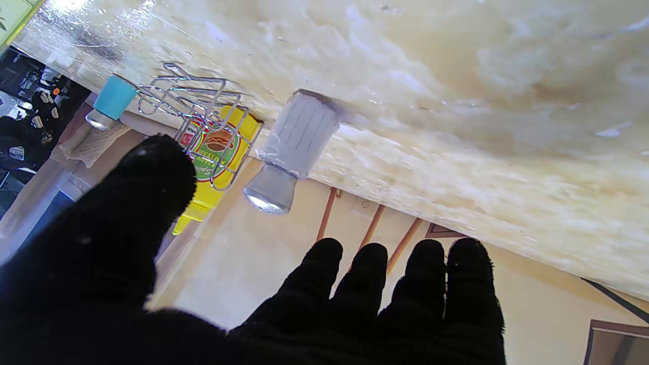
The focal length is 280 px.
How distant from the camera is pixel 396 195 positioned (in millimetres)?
371

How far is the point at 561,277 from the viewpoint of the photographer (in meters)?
0.349

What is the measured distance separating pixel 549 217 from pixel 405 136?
0.136m

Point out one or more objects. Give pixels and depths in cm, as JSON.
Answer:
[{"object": "white shaker", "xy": [299, 137], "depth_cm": 19.7}]

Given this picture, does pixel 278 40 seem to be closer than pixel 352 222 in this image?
Yes

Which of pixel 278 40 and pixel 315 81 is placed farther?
pixel 315 81

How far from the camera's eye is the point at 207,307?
0.514 meters

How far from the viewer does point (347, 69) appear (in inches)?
6.29

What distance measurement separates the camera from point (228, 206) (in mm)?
595

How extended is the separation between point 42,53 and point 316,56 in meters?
0.753

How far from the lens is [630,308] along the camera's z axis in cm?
31.8

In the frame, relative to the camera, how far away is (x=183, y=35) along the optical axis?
0.211m

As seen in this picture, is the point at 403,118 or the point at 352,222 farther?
the point at 352,222

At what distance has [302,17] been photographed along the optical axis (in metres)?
0.137

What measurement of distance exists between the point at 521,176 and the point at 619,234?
9.2cm

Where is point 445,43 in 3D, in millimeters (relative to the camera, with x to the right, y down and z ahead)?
(51, -59, 113)

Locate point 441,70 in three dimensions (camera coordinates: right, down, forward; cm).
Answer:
(5.5, -5.4, 12.8)

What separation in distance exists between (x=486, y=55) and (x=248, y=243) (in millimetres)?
514
